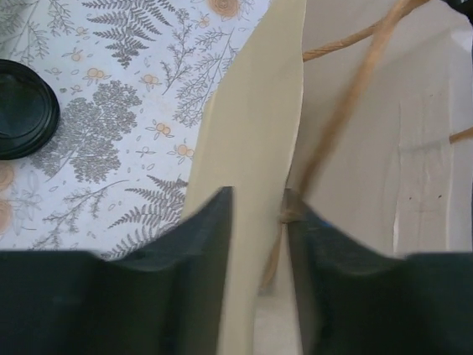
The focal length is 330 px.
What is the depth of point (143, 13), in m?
0.405
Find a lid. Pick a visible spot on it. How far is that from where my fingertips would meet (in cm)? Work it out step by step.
Where the fingertips would meet: pixel (258, 196), depth ~ 14.9 cm
Lid: pixel (28, 102), depth ~ 31.8 cm
Ahead = object depth - fingertip depth = 31.8 - 14.9 = 16.9 cm
Right of the fingertips ~ -22.6 cm
Down from the fingertips ~ -7.1 cm
Distance = sqrt(ahead**2 + right**2 + down**2) = sqrt(16.9**2 + (-22.6)**2 + (-7.1)**2) = 29.1 cm
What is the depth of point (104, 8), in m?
0.388
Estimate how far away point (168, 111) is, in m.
0.396
